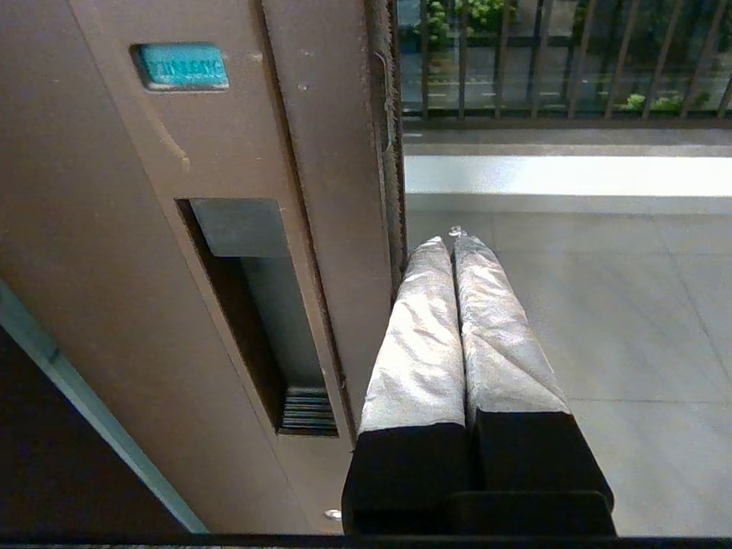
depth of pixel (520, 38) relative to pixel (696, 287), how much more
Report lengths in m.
0.21 meters.
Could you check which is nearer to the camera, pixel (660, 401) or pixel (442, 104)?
Pixel (660, 401).
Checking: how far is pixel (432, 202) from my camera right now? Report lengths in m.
1.81 meters.
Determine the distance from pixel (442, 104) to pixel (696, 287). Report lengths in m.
1.06 meters.
